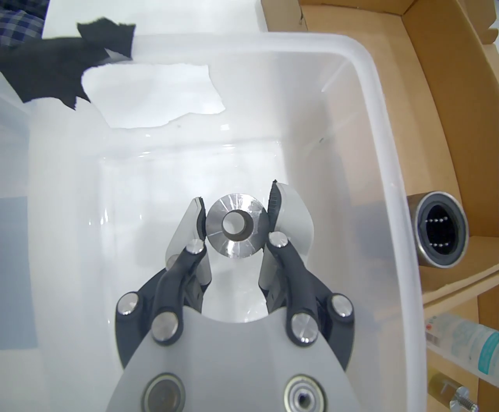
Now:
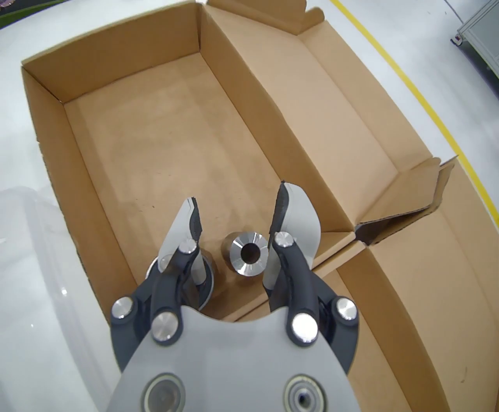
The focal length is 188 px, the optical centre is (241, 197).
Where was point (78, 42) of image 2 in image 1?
out of view
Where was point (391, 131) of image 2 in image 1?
out of view
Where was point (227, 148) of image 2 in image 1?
[417, 119]
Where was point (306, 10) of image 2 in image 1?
[488, 28]
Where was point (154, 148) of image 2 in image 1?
hidden
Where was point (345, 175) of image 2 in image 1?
out of view
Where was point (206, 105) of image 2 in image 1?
[404, 69]
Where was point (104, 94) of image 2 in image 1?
[309, 13]
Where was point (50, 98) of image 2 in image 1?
out of view
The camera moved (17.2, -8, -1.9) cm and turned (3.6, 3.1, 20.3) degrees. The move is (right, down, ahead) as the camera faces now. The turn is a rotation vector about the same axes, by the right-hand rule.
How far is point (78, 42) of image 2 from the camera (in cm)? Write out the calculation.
Match in image 1: out of view, so can't triangulate
Depth by eye ≈ 18.2 cm
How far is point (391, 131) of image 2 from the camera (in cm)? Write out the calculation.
Match in image 1: out of view, so can't triangulate
Depth by eye ≈ 28.5 cm
